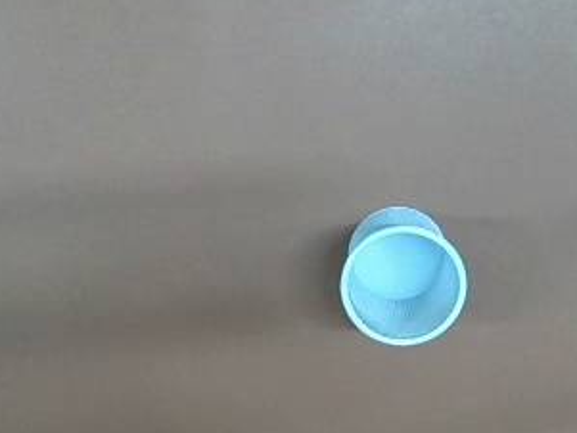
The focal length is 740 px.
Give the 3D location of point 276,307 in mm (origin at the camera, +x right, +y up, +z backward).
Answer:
(-10, -80, -645)

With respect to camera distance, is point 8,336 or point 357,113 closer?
point 357,113

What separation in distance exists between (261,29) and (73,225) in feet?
0.76

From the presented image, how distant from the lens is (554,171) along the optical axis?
608mm

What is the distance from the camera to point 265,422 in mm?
666

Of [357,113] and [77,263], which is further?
[77,263]

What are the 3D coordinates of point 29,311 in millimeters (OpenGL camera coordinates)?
(-231, -85, -660)

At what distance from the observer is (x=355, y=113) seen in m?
0.61

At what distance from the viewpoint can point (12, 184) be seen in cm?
63.9

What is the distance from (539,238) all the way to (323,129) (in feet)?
0.67

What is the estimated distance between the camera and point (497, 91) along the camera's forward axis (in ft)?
1.96

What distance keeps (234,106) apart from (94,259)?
0.18m

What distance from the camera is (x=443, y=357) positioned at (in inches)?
25.34

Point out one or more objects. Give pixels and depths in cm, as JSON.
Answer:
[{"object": "blue cup", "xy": [403, 276], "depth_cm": 62.2}]

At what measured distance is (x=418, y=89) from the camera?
60.2 cm

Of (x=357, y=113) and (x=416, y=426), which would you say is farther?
(x=416, y=426)

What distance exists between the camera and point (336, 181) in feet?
2.04

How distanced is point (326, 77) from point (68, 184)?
23.6cm
